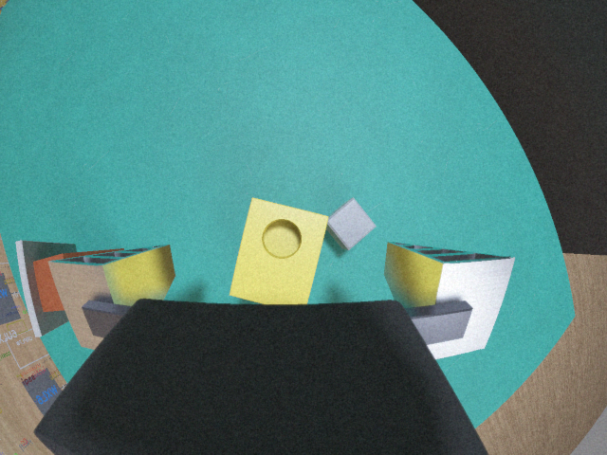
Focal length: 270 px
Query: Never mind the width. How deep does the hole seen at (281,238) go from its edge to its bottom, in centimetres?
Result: 1.5 cm
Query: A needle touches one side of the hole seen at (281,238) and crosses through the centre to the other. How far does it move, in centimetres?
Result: 2.4 cm
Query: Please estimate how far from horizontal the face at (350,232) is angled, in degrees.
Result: 0°
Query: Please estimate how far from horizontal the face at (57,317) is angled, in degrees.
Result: 73°
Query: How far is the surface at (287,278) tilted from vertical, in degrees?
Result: 90°
